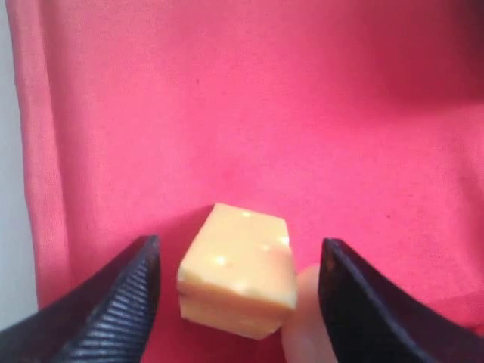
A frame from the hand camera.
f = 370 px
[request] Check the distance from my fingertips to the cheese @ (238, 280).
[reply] The cheese @ (238, 280) is 0.5 inches away.
